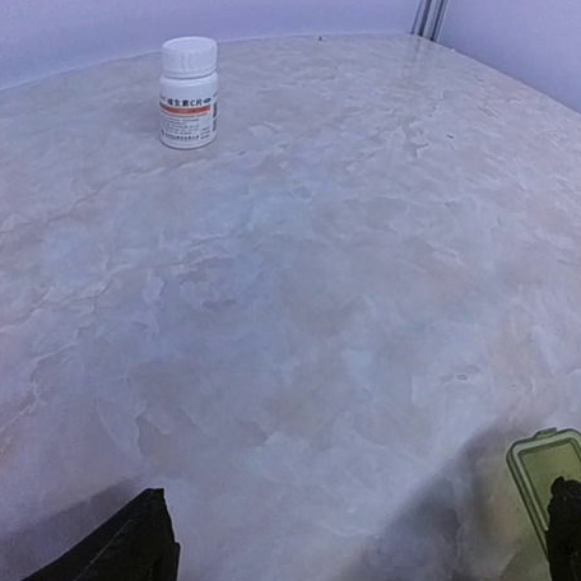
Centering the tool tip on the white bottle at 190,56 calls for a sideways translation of 0.084 m to the left.
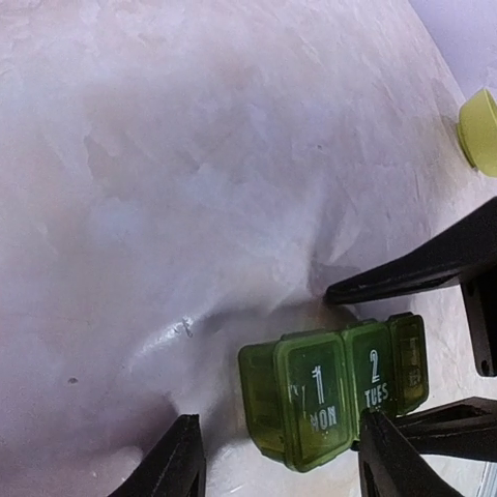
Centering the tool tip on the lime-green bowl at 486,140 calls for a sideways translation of 0.224 m to the right.
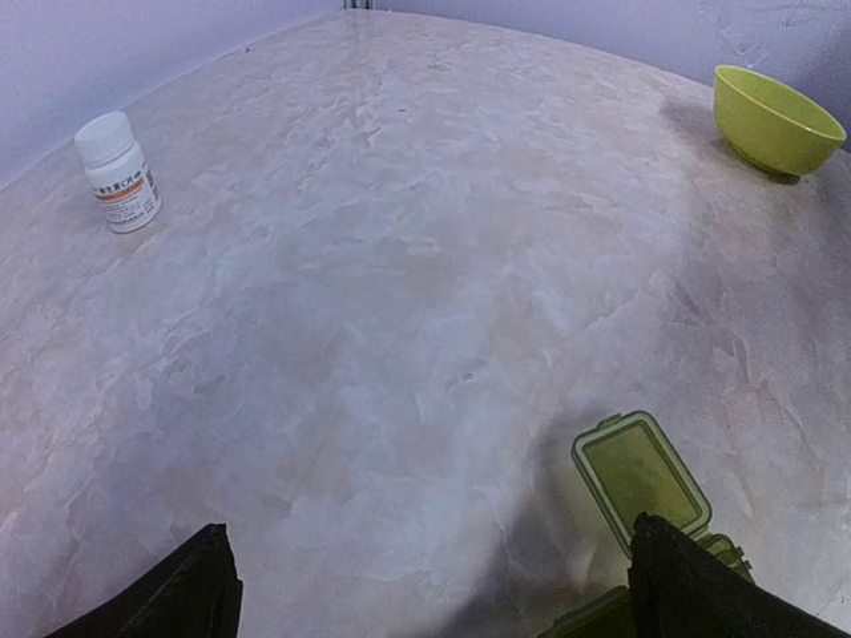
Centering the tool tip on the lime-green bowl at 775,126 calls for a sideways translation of 0.225 m to the right.
